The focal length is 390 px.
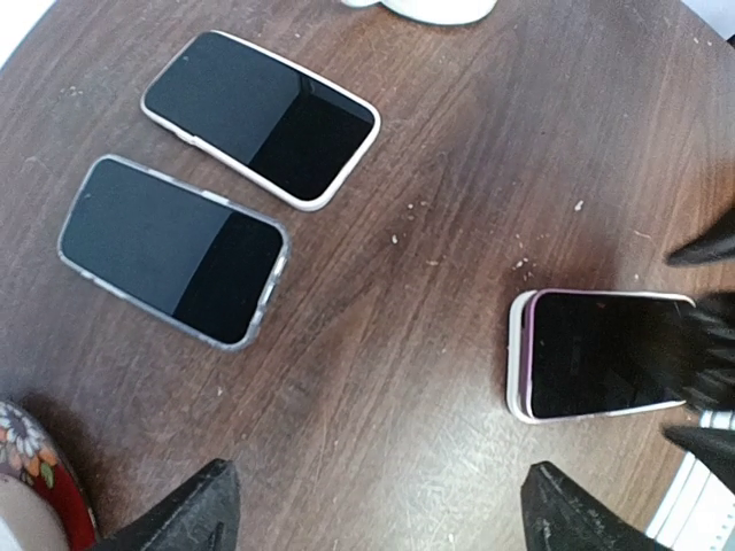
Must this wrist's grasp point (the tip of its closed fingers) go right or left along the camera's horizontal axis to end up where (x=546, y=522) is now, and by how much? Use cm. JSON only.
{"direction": "right", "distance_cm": 4.1}

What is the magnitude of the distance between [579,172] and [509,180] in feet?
0.182

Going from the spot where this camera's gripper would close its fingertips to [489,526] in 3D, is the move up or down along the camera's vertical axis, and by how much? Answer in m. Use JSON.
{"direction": "down", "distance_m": 0.094}

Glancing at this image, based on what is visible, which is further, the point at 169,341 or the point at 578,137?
the point at 578,137

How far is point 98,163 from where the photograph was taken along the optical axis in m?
0.197

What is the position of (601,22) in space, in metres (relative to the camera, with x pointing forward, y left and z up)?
(0.249, -0.199, 0.236)

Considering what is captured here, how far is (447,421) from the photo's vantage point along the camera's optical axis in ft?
0.674

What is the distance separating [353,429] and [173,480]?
0.116 meters

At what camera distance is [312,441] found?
0.200 meters

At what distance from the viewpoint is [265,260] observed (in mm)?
199

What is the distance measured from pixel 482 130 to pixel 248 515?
0.276 metres

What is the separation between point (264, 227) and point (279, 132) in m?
0.057

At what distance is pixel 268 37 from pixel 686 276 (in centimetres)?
35.0

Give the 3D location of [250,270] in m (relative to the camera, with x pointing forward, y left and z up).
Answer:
(0.198, 0.068, 0.009)

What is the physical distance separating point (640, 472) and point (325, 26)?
385 mm

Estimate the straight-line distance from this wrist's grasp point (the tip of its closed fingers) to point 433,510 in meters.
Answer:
0.135

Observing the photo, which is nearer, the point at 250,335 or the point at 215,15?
the point at 250,335

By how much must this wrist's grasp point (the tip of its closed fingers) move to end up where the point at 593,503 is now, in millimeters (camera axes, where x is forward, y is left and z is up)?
(-27, -46, 6)

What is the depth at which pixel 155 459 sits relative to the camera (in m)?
0.191

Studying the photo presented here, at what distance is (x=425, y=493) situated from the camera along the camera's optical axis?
200mm

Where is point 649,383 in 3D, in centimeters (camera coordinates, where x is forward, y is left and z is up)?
(19.8, -17.2, -6.1)

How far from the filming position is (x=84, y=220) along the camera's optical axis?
19.3 centimetres

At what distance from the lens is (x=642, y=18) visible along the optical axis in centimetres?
25.6

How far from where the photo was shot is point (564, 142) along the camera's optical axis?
0.230m

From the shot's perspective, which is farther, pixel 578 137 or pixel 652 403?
pixel 578 137
